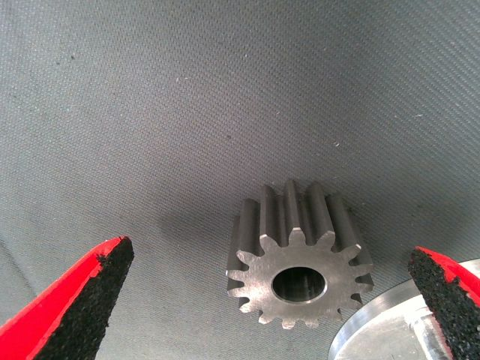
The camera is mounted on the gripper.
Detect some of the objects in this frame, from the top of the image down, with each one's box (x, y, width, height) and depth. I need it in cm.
metal gear: [226, 180, 147, 149]; 7.6 cm
round metallic object: [328, 260, 152, 100]; 11.5 cm

